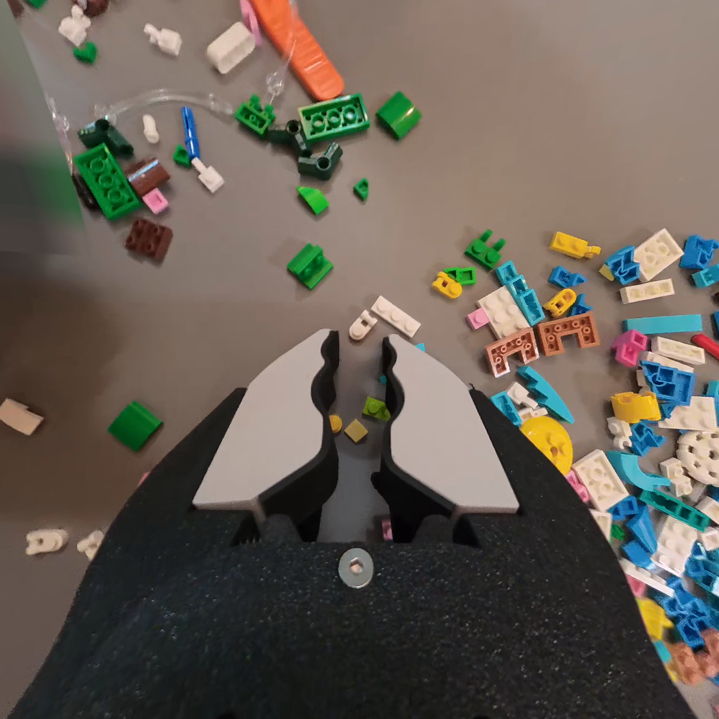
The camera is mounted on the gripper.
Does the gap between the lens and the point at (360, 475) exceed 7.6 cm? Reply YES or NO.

YES

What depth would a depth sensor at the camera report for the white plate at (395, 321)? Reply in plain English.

Looks like 14.4 cm.

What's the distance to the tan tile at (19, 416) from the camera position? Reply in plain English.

Roughly 13.2 cm.

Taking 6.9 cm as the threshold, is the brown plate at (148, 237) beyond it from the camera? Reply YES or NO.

YES

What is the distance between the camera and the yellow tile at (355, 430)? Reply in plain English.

I'd estimate 14.0 cm.

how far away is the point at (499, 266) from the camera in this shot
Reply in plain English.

Roughly 14.7 cm.

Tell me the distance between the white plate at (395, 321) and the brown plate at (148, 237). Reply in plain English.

It comes to 12.3 cm.

